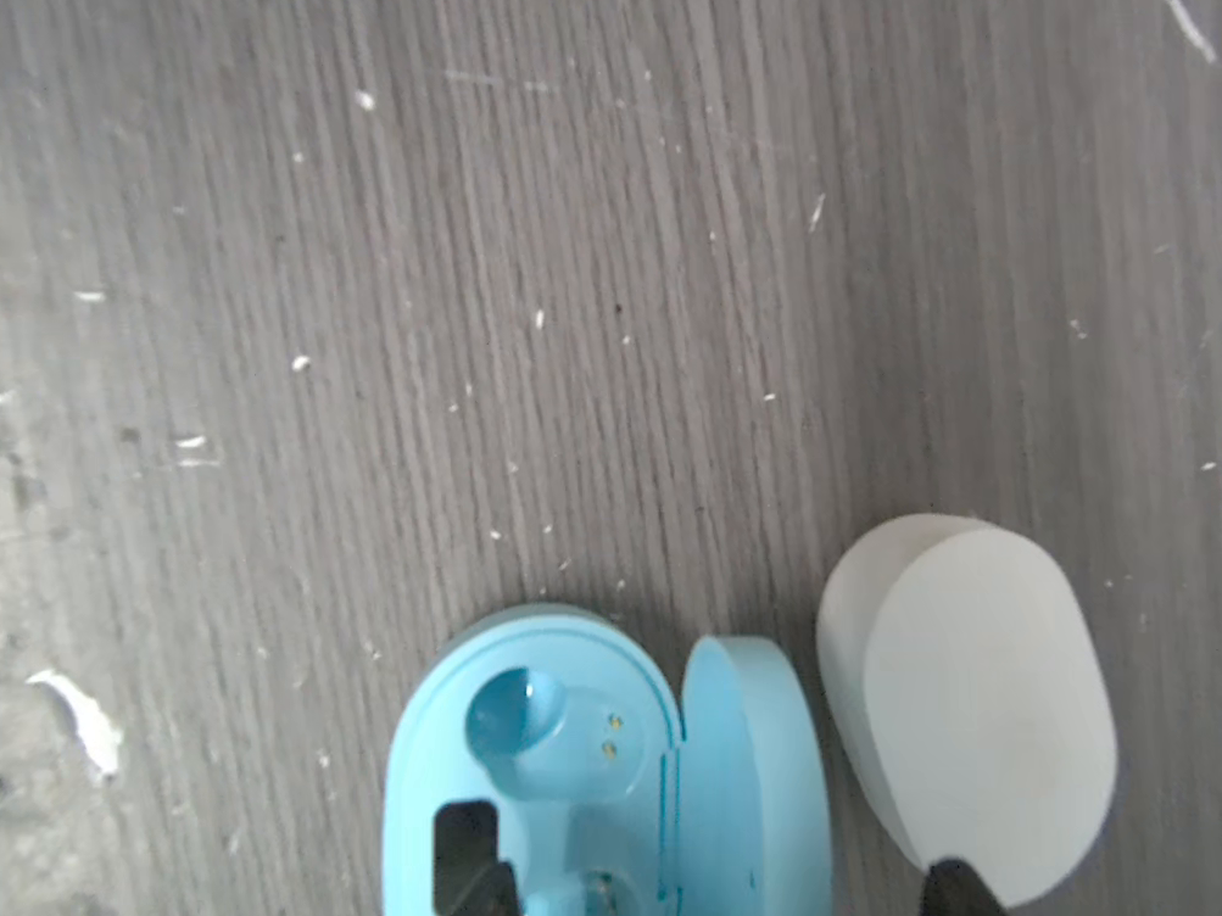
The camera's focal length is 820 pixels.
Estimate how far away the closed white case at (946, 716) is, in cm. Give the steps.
True size ≈ 4.3 cm
Edge pixels: (848, 754), (1097, 658)
Apparent size = √((1097 − 848)² + (754 − 658)²) = 267 px
Depth = focal length × true size / apparent size = 820 × 4.3 / 267 = 13.2 cm
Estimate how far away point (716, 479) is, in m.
0.136
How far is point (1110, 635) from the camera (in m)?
0.164
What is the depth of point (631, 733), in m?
0.117
